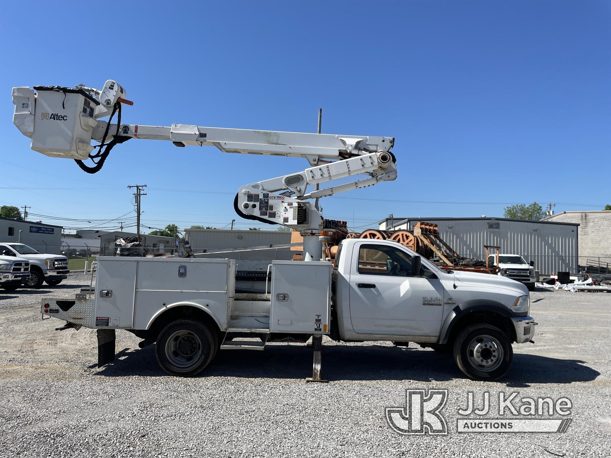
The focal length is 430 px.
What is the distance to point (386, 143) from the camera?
7.71m

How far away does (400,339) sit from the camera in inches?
250

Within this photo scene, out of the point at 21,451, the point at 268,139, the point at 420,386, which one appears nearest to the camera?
the point at 21,451

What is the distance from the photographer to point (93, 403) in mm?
5008

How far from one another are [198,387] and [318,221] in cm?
323

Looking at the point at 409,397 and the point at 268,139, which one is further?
the point at 268,139

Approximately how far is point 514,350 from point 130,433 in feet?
24.0

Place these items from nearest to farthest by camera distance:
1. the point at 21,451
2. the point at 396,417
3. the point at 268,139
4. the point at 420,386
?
the point at 21,451 → the point at 396,417 → the point at 420,386 → the point at 268,139

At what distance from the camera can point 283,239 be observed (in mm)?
41594

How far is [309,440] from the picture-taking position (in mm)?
4094

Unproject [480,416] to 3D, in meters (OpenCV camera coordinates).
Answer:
(1.94, 2.08, 4.79)

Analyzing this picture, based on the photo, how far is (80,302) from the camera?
637cm

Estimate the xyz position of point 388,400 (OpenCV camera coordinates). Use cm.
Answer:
(101, 209, 525)

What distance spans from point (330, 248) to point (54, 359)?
5412mm

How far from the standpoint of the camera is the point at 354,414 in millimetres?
4777

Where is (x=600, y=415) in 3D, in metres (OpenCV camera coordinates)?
(3.32, 2.10, 4.86)

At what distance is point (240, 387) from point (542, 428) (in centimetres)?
351

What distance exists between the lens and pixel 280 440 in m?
4.07

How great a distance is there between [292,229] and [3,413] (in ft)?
15.2

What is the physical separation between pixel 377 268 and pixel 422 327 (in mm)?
1060

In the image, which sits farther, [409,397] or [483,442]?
[409,397]

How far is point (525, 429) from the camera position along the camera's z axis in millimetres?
4469

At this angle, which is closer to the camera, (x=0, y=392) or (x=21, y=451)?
(x=21, y=451)
